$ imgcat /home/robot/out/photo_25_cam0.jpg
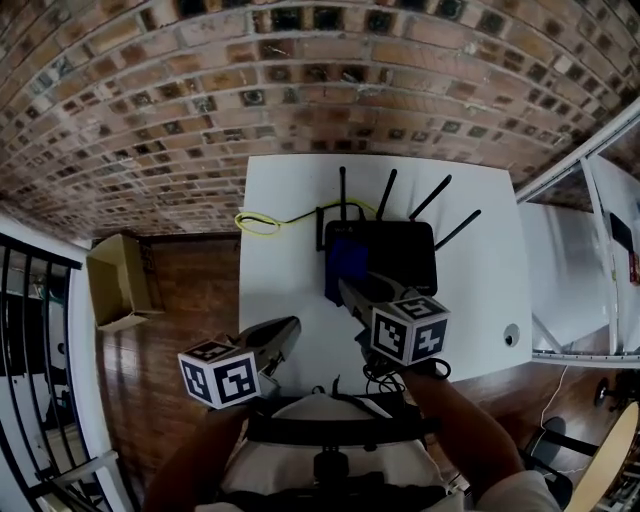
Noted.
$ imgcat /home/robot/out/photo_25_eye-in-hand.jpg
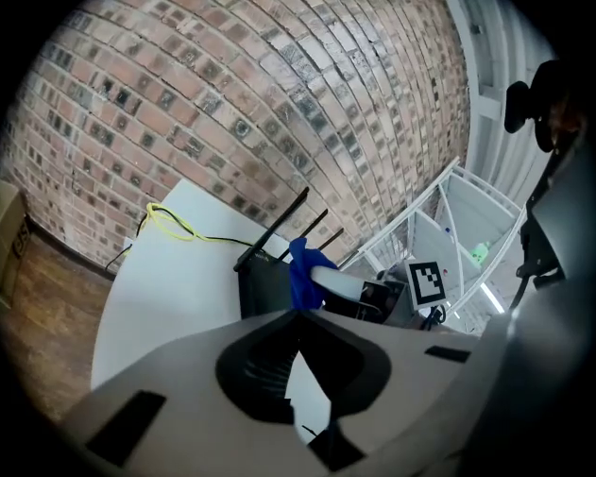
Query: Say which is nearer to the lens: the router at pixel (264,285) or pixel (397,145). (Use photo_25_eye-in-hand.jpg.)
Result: The router at pixel (264,285).
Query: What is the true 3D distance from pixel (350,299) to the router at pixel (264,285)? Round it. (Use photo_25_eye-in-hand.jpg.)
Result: 7 inches.
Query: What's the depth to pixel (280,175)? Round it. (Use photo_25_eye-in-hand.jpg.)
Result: 18 inches.
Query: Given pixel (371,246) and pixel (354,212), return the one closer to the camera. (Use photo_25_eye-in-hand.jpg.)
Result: Pixel (354,212).
